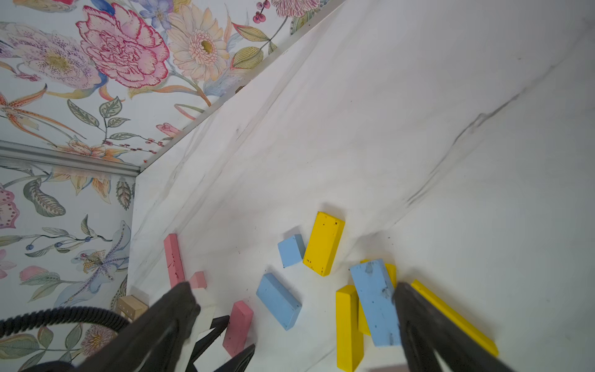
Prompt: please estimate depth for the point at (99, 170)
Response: 646 mm

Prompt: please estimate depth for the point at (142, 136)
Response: 579 mm

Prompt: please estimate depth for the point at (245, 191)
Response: 348 mm

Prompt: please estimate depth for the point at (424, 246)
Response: 190 mm

